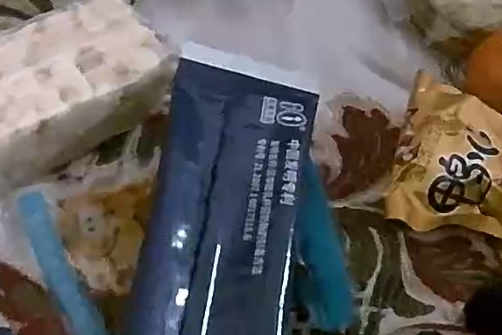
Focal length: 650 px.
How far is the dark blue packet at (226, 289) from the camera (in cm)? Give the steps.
Actual size: about 3.7 cm
Edge pixels: (137, 271), (287, 302)
Size in the image = sqrt((287 - 137)^2 + (302 - 271)^2) = 153 px
Depth = focal length * actual size / size in the image = 650 * 3.7 / 153 = 15.7 cm
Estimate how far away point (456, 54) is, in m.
0.255
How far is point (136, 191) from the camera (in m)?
0.197
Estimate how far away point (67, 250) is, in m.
0.179
